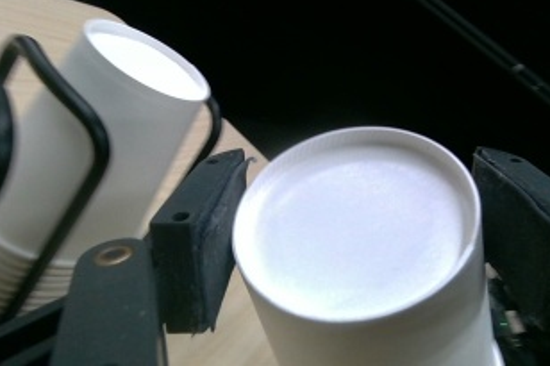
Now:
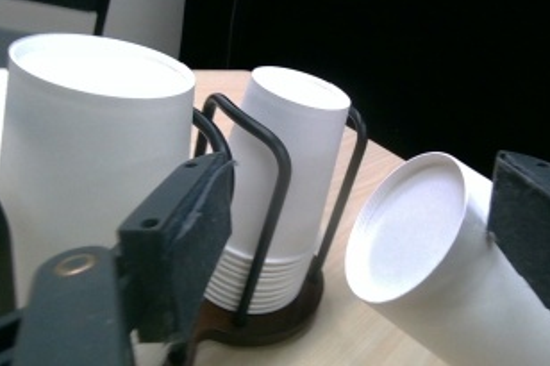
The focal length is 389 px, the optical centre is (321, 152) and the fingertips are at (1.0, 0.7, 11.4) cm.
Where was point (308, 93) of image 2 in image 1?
[157, 72]
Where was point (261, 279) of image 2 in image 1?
[43, 283]
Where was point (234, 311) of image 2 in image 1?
out of view
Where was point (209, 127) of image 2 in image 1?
out of view
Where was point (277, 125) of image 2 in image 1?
[103, 103]
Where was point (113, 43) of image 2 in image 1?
out of view
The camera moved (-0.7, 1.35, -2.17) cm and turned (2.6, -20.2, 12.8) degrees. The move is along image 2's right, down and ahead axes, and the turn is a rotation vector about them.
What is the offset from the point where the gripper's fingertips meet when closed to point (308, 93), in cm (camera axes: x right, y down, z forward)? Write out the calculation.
Same point in image 1: (157, 72)
Lens distortion: small
With the camera's turn undone = (157, 72) rotated by (-2.6, 20.2, -12.8) degrees = (292, 116)
Disparity in y = 116 - 93 = 23 px
Pixels from centre = 116 - 152 = -36 px
Depth = (focal length * move down - pixels from centre * move ahead) / disparity = (389 * 1.35 - (-36) * (-2.17)) / 23 = (525.15 - 78.12) / 23 = 447.03 / 23 = 19.4 cm
Right of the camera = (x - centre x) * depth / focal length = (308 - 321) * 19.4 / 389 = -0.6 cm
Down from the camera = (y - centre y) * depth / focal length = (93 - 152) * 19.4 / 389 = -2.9 cm
Offset = (right, down, depth) - fingertips = (-0.6, -2.9, 19.4) - (1.0, 0.7, 11.4) = (-1.6, -3.6, 8.0) cm
Is that point where the fingertips would close? no
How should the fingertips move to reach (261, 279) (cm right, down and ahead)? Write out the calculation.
Same point in image 1: (43, 283)
Lens distortion: small
With the camera's turn undone = (43, 283) rotated by (-2.6, 20.2, -12.8) degrees = (241, 319)
Disparity in y = 319 - 279 = 40 px
Pixels from centre = 319 - 152 = 167 px
Depth = (focal length * move down - pixels from centre * move ahead) / disparity = (389 * 1.35 - 167 * (-2.17)) / 40 = (525.15 - (-362.39)) / 40 = 887.54 / 40 = 22.2 cm
Right of the camera = (x - centre x) * depth / focal length = (261 - 321) * 22.2 / 389 = -3.4 cm
Down from the camera = (y - centre y) * depth / focal length = (279 - 152) * 22.2 / 389 = 7.2 cm
Offset = (right, down, depth) - fingertips = (-3.4, 7.2, 22.2) - (1.0, 0.7, 11.4) = (-4.4, 6.5, 10.8) cm
Is that point where the fingertips would close? no
